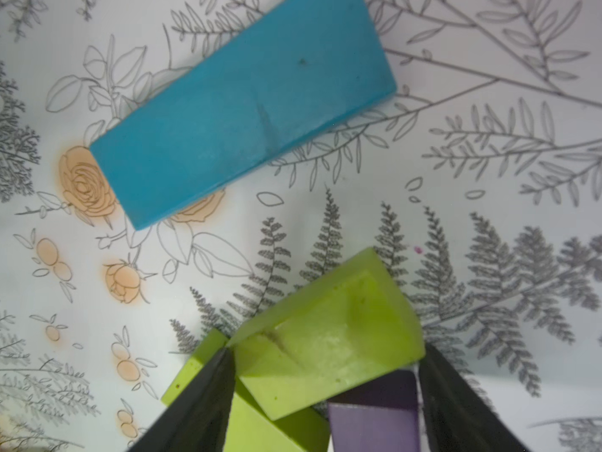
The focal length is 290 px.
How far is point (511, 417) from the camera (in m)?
0.096
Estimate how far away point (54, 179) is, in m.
0.115
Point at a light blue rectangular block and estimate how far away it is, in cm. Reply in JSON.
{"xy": [300, 72], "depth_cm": 7.0}
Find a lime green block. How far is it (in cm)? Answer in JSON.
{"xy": [342, 332], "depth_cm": 8.3}
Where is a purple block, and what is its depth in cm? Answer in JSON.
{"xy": [373, 413], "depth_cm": 8.9}
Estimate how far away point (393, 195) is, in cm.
8.7
